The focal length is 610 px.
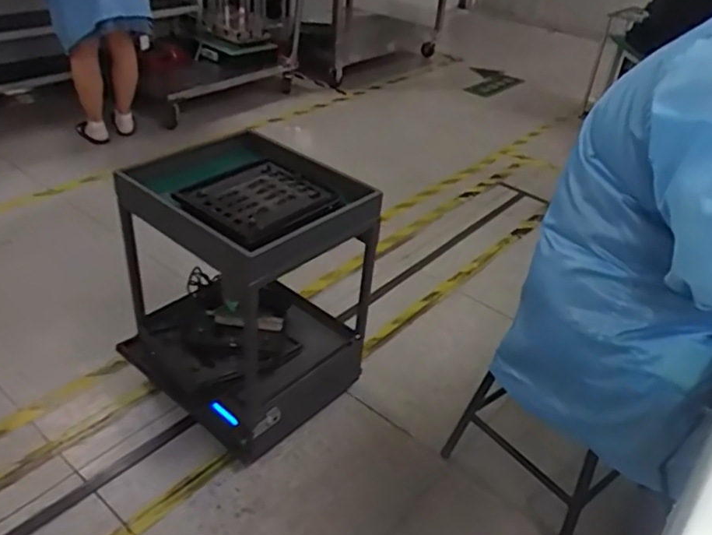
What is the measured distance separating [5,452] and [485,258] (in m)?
1.583

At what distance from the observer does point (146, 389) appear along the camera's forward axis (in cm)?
150.7

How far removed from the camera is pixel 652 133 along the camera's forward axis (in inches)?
31.80

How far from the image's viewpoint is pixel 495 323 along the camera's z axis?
181.4cm

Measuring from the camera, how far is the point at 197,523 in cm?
125.2

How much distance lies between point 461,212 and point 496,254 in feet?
0.988

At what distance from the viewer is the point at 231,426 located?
1332 millimetres

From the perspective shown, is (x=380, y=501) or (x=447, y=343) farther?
(x=447, y=343)

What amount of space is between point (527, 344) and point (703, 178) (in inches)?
19.69

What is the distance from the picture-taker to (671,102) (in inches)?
31.25

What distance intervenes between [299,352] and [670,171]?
91.9 cm

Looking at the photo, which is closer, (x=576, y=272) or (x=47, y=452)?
(x=576, y=272)

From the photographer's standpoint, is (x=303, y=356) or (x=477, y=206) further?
(x=477, y=206)

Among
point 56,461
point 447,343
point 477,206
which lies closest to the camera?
point 56,461

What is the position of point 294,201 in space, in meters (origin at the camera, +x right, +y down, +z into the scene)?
(-0.126, -0.136, 1.249)

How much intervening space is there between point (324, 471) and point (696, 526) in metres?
1.001

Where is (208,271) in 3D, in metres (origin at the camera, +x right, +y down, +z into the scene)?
(-0.350, 0.009, 1.443)

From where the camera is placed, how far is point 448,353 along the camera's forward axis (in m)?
1.749

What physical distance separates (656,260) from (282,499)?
0.895 meters

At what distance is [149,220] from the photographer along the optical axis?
1275 millimetres

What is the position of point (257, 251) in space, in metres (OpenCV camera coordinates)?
(-0.171, -0.027, 1.061)

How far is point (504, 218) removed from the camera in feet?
8.072

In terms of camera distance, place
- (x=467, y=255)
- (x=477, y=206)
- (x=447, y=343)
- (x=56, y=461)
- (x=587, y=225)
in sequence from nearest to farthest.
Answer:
(x=587, y=225) < (x=56, y=461) < (x=447, y=343) < (x=467, y=255) < (x=477, y=206)
